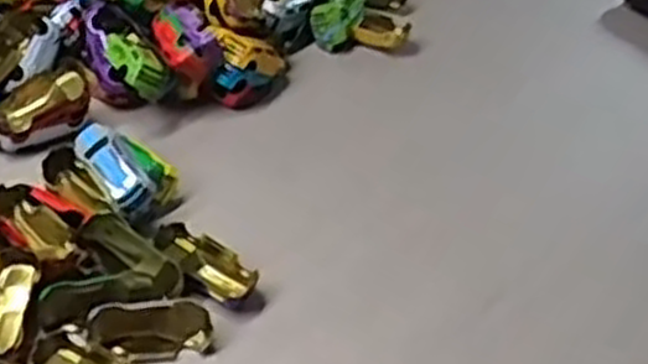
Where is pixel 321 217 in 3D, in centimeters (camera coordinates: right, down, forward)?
(-0.2, 2.2, 61.6)

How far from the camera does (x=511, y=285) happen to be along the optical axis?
0.595 metres

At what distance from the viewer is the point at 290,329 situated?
546 mm

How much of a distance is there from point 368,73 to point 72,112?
0.226 meters

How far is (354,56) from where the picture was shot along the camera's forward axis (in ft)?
2.392

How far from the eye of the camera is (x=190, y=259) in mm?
568

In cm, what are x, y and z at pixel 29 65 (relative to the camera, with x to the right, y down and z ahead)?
(-19.7, -7.8, 62.7)

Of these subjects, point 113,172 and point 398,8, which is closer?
point 113,172

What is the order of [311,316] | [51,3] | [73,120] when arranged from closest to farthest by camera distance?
[311,316] → [73,120] → [51,3]

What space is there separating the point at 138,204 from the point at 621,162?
13.19 inches

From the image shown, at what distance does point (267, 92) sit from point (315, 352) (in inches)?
8.52

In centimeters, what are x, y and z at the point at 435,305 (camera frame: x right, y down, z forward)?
(6.5, 7.3, 58.2)

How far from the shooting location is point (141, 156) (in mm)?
582

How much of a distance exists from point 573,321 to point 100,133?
30.2 cm

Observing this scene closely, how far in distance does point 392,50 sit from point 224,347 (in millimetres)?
302

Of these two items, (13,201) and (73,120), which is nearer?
(13,201)

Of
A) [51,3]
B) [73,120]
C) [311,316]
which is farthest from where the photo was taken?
[51,3]

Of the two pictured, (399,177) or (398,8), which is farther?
(398,8)

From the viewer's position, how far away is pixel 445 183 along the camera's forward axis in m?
0.664

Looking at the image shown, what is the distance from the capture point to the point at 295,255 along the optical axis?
1.921 feet

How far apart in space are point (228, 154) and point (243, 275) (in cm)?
10.4

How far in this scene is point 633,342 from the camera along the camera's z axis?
577mm

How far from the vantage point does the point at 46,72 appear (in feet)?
2.064
